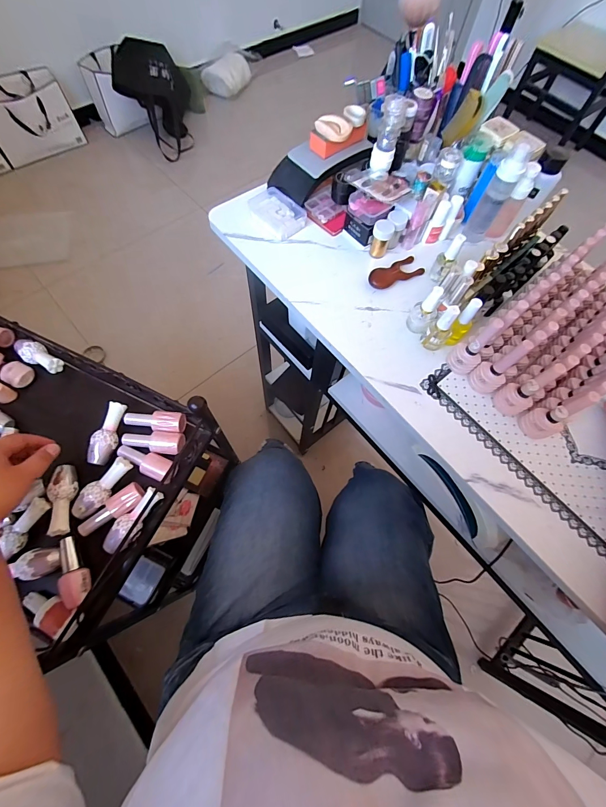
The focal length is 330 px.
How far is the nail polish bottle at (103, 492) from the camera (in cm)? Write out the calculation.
Opposite edges: (73, 516), (128, 461)
Real span ≈ 10.6 cm
Span in the image = √((128 - 73)² + (516 - 461)²) = 78 px
Depth = focal length · real span / span in the image = 330 · 10.6 / 78 = 44.8 cm
